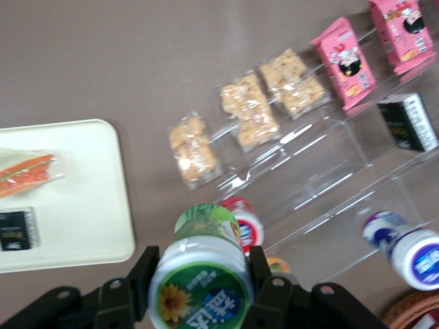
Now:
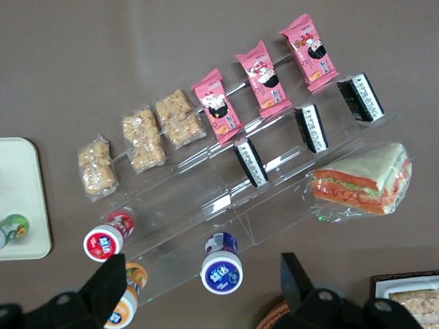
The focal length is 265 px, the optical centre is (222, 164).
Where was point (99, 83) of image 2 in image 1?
[190, 49]
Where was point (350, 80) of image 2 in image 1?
out of view
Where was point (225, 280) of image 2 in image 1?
[437, 269]
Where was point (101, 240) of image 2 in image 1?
[240, 229]
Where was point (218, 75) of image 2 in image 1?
[347, 24]
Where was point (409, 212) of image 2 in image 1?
out of view
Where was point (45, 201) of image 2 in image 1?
[126, 193]
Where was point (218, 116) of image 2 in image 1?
[350, 73]
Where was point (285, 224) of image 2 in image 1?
[408, 205]
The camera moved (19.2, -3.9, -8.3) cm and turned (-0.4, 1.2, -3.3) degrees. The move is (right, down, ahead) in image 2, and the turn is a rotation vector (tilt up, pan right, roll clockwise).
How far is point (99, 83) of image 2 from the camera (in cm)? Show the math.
In image 1: (190, 49)
Lens distortion: small
Without the rotation = (190, 49) rotated by (0.4, -1.2, 3.3) degrees = (191, 45)
Shift in x = 191 - 99 = 92 px
Pixels from centre = 191 - 222 = -31 px
Depth = (focal length * move right - pixels from centre * move ahead) / shift = (265 * 19.2 - (-31) * (-8.3)) / 92 = (5088 - 257.3) / 92 = 4830.7 / 92 = 52.5 cm
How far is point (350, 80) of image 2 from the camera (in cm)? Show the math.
In image 1: out of view, so can't triangulate
Depth by eye ≈ 39.0 cm
